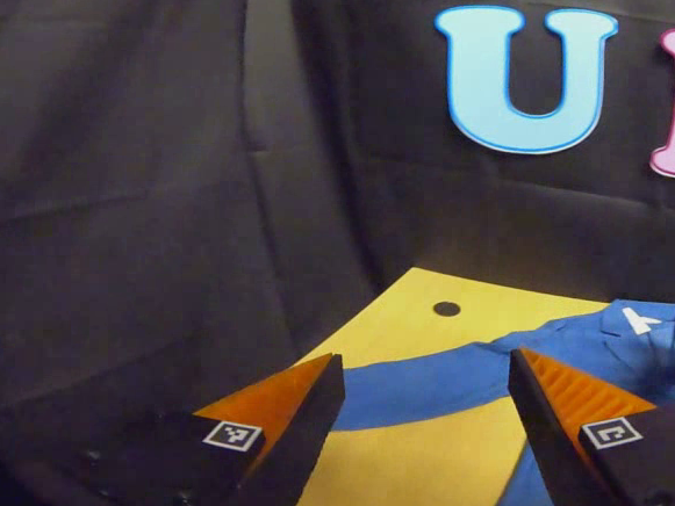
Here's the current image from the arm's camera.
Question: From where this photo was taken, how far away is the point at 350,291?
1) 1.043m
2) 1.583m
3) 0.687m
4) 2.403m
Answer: 1)

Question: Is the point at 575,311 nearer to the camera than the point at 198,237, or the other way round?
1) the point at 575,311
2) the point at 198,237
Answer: 1)

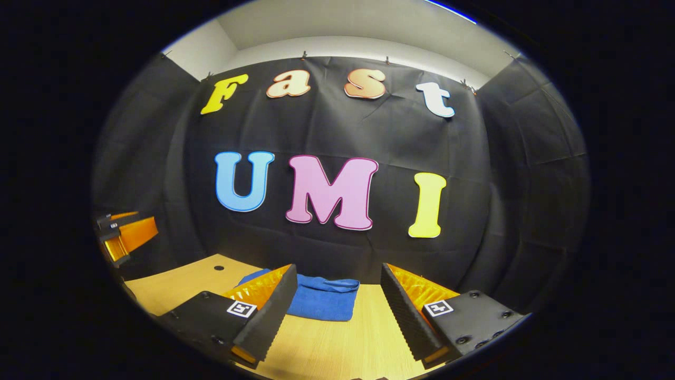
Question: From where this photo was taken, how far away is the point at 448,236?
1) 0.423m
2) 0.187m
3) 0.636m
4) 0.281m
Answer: 3)

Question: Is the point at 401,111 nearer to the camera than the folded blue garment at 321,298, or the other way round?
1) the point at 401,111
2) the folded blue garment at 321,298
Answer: 2)

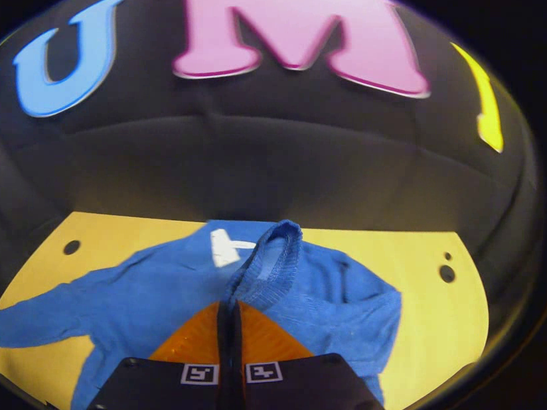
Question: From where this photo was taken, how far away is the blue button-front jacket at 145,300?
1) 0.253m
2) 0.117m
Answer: 1)

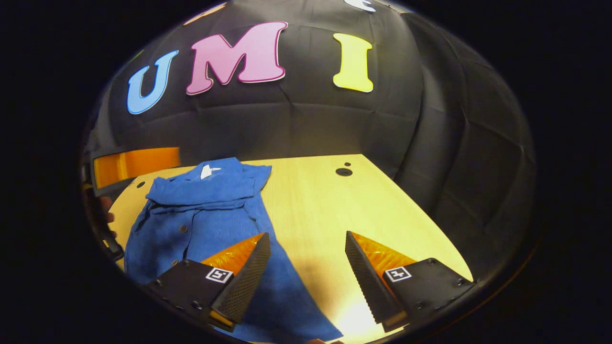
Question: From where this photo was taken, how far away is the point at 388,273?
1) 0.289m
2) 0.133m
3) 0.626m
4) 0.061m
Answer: 4)

